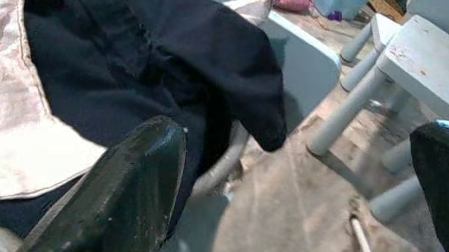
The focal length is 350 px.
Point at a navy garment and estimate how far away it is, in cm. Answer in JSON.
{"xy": [131, 48], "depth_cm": 35.4}
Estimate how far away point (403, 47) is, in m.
1.024
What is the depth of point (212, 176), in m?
0.327
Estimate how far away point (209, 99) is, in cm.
36.5
